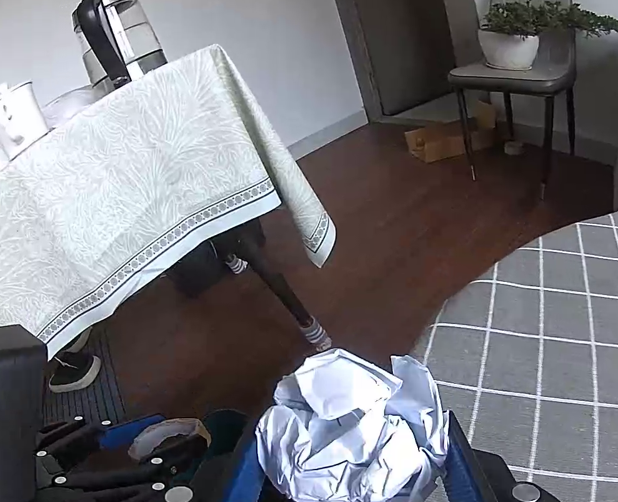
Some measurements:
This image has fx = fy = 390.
Compute the depth of point (541, 106) in camera coordinates. 137.5 centimeters.
How much farther from the camera is point (446, 39) than point (488, 247)? 133.4 centimeters.
Which of point (480, 487) and point (540, 64) is at the greater distance from the camera? Point (540, 64).
Depth-wise, point (522, 214) or point (535, 262): which comes first? Point (535, 262).
Give me the direct distance from point (488, 247) to point (541, 106). 85.9 centimeters.
In three-dimensional space, how far apart are point (446, 39) and point (540, 64)? 153.9 centimeters.
